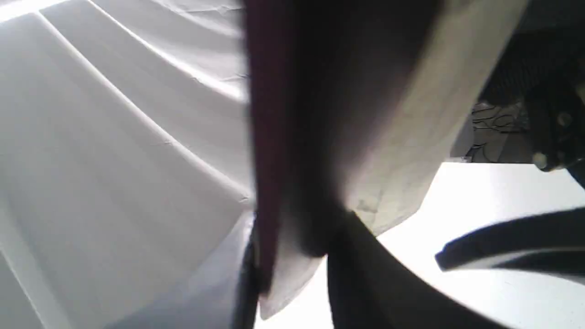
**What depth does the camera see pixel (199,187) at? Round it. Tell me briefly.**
In this image, the depth of pixel (199,187) is roughly 132 cm.

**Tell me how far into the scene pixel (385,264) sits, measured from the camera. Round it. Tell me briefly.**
The distance from the camera to pixel (385,264) is 9 cm.

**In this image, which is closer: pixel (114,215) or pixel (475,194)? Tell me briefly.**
Of pixel (114,215) and pixel (475,194), the shallower in depth is pixel (475,194).

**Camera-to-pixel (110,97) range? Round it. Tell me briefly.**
Along the camera's viewing axis, pixel (110,97) is 113 cm out.

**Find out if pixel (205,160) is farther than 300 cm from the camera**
no

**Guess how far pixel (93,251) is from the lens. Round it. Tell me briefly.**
The distance between the lens and pixel (93,251) is 107 cm.

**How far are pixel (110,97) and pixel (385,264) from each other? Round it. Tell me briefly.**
The 3D distance between pixel (110,97) and pixel (385,264) comes to 116 cm.

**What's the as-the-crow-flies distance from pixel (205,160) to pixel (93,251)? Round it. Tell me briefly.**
The real-world distance between pixel (205,160) and pixel (93,251) is approximately 43 cm.

